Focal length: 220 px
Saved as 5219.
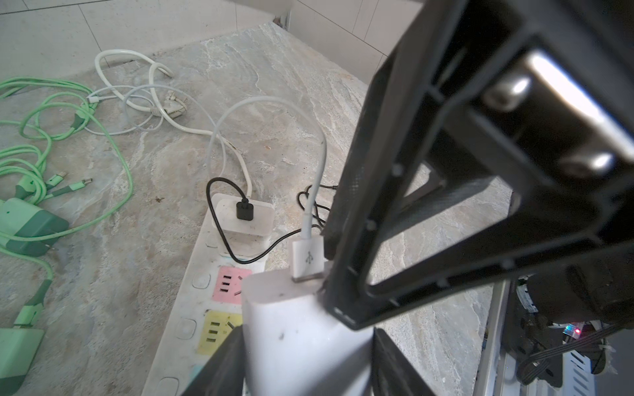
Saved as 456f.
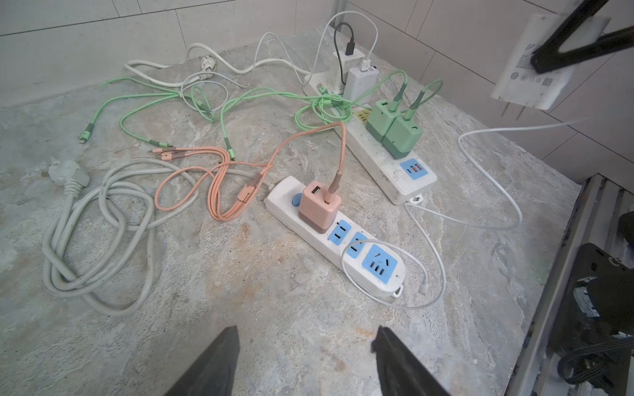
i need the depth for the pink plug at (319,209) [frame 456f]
roughly 25.1 cm
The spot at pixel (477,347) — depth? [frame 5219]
roughly 27.6 cm
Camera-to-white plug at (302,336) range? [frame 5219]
roughly 7.6 cm
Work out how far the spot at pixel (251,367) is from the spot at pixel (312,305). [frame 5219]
roughly 2.9 cm
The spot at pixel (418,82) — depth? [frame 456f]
roughly 54.2 cm
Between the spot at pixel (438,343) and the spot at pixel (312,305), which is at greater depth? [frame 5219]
the spot at pixel (438,343)
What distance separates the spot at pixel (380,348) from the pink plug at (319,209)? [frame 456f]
roughly 17.2 cm
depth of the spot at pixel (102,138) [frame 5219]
roughly 30.8 cm
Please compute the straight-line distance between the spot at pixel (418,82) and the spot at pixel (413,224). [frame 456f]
roughly 39.7 cm
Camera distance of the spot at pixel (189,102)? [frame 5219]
roughly 37.9 cm
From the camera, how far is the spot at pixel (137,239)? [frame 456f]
roughly 24.1 cm
